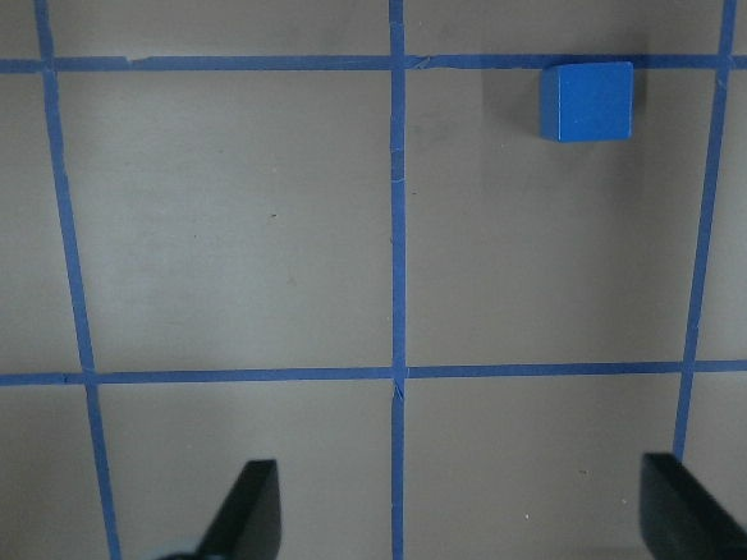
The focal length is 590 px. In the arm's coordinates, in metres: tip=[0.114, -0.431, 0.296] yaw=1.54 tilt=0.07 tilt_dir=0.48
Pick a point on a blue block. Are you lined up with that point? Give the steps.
Blue block: at (586, 99)
Spot straight below the gripper: (414, 263)
Offset right in the image ~ 0.112 m
Offset up in the image ~ 0.117 m
Image right, in the arm's axes = (cos(yaw), sin(yaw)) = (cos(1.54), sin(1.54)) = (0.031, 1.000)
Image up, in the arm's axes = (-sin(yaw), cos(yaw)) = (-1.000, 0.031)
Move = offset right * image right + offset up * image up = 0.112 * (0.031, 1.000) + 0.117 * (-1.000, 0.031) = (-0.114, 0.116) m
Goal = tip + move = (0.114, -0.431) + (-0.114, 0.116) = (0.000, -0.315) m
Distance to move = sqrt((-0.114)**2 + 0.116**2) = 0.163 m
Lined up (within 0.02 m)? 0.163 >= 0.02, so no
